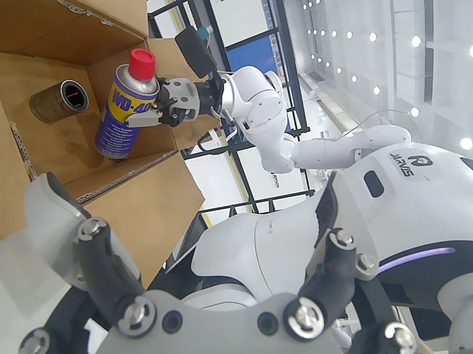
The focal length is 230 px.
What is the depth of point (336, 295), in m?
0.064
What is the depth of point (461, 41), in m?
2.806
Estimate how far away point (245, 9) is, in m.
2.704
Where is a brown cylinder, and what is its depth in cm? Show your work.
Location: (58, 99)
Edge pixels: (32, 113), (85, 91)
Size in the image = sqrt((85 - 32)^2 + (113 - 91)^2) = 57 px
Physical size ≈ 8.6 cm
Depth = focal length * physical size / size in the image = 230 * 8.6 / 57 = 34.7 cm
